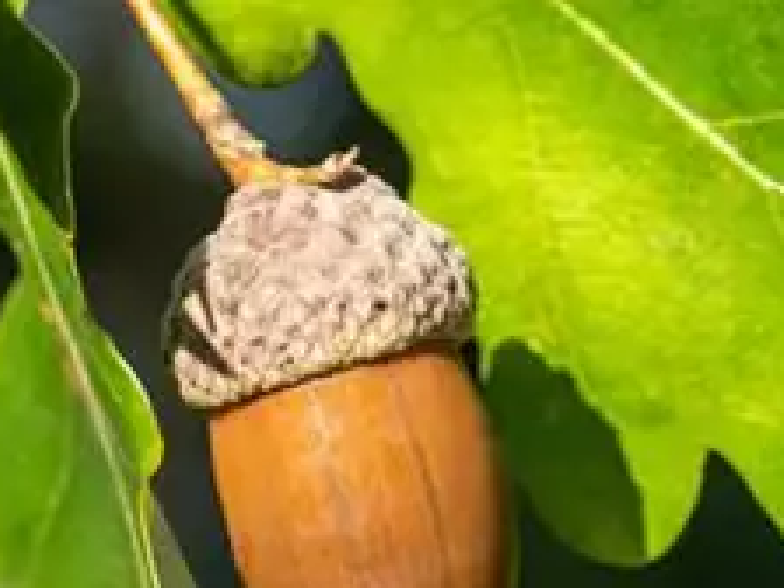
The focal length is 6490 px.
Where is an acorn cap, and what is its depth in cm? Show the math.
Pixel: (313, 288)
Opposite edges: (166, 334), (456, 246)
Size in the image = √((456 - 166)² + (334 - 246)²) = 303 px
Real size ≈ 1.7 cm
Distance = focal length · real size / size in the image = 6490 · 1.7 / 303 = 36.4 cm
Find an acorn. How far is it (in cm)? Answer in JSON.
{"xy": [348, 432], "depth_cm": 35.8}
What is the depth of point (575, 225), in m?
0.378
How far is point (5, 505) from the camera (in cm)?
37.8
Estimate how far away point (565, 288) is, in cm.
37.7
